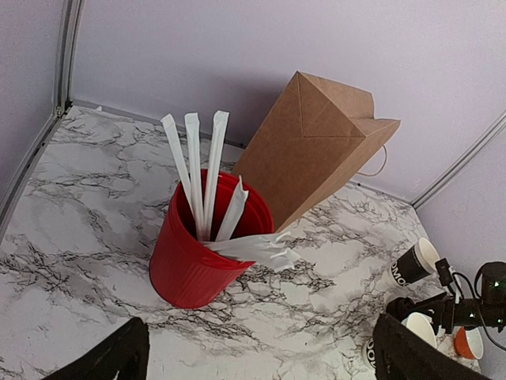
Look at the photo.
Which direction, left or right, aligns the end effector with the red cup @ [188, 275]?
left
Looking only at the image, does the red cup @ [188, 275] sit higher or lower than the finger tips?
higher
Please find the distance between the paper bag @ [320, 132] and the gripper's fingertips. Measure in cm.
25.9 cm
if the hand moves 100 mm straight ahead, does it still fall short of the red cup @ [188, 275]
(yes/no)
yes
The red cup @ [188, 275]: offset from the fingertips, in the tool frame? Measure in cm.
left by 7.0 cm, then down by 8.8 cm, then forward by 13.2 cm
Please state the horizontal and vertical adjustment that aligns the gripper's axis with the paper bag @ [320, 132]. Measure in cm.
right by 7.3 cm, then up by 2.7 cm
